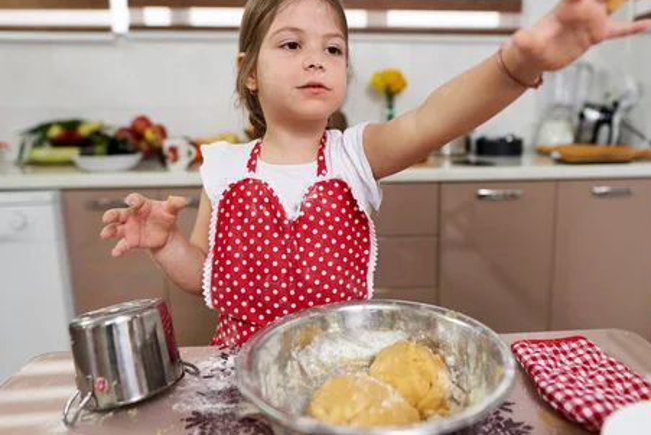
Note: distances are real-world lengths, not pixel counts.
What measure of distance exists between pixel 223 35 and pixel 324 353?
1.74 metres

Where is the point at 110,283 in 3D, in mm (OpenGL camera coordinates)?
(-718, -221, -1777)

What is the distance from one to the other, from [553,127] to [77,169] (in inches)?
70.4

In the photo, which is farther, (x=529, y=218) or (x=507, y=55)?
(x=529, y=218)

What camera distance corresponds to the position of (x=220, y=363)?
67 cm

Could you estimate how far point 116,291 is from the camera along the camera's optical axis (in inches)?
70.2

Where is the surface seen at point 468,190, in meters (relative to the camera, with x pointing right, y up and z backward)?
(0.48, 0.09, -1.68)

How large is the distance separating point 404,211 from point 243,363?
126cm

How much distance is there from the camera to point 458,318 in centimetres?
58

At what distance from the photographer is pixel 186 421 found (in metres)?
0.55

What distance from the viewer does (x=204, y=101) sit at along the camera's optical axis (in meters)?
2.14

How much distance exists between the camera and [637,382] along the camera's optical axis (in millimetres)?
528

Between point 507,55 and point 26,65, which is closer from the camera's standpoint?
point 507,55

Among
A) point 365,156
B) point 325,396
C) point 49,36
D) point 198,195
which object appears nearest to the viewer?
point 325,396

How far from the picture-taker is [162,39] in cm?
208

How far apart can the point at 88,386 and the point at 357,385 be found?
0.94 feet

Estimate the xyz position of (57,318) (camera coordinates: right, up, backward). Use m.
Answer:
(-0.89, -0.33, -1.78)

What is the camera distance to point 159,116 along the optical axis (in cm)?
214

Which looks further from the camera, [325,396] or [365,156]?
[365,156]

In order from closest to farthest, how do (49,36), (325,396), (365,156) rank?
(325,396), (365,156), (49,36)

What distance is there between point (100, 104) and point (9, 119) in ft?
1.16

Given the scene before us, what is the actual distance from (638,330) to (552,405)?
159 cm

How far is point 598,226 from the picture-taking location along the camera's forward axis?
172cm
